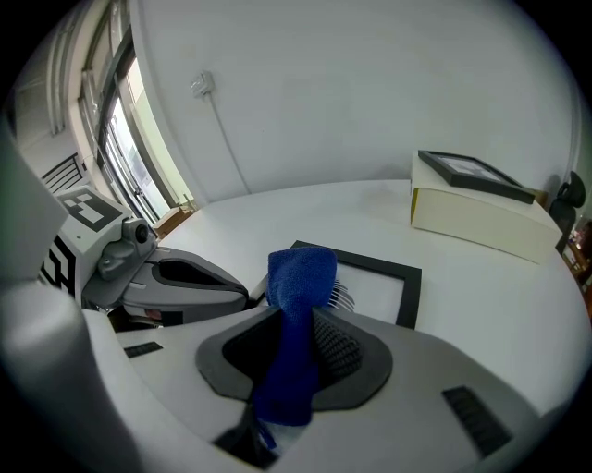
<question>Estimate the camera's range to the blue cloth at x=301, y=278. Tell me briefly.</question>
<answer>The camera sees the blue cloth at x=301, y=278 at a depth of 111 mm.</answer>
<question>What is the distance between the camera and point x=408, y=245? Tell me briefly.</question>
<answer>Point x=408, y=245 sits 148 mm from the camera.</answer>
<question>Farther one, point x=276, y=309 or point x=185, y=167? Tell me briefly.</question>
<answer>Comparing point x=276, y=309 with point x=185, y=167, the object at greater depth is point x=185, y=167.</answer>
